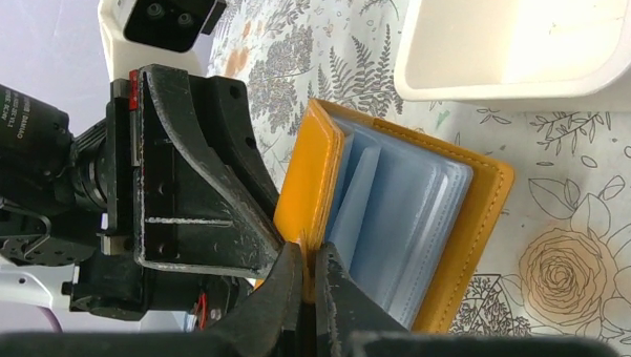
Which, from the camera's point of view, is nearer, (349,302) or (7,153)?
(349,302)

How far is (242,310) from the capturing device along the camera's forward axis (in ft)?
0.29

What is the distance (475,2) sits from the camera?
20.5 cm

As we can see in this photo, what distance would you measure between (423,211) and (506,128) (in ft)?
0.31

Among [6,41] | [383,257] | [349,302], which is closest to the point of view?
[349,302]

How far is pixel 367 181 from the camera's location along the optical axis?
159 millimetres

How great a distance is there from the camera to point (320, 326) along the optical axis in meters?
0.08

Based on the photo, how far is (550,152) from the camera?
0.647ft

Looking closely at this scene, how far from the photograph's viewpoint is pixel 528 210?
0.20 metres

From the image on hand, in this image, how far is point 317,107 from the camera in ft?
0.54

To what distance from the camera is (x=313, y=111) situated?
16.6cm

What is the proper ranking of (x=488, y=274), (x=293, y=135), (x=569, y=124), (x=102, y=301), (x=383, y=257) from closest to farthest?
(x=383, y=257) → (x=569, y=124) → (x=488, y=274) → (x=293, y=135) → (x=102, y=301)

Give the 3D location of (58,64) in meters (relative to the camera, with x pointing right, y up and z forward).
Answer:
(-0.399, 0.176, 0.704)

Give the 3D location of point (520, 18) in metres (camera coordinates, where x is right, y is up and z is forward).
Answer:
(0.096, 0.075, 0.216)

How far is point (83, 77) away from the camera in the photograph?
2.374 feet

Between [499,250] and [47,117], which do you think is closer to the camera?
[499,250]

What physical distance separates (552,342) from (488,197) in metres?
0.13

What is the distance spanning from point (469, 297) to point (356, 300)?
0.15 metres

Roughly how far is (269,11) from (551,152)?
400 millimetres

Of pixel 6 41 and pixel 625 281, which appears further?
pixel 6 41

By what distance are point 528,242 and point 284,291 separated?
142 mm

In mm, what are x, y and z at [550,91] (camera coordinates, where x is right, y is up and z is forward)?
(69, 25, 133)

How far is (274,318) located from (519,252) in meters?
0.15
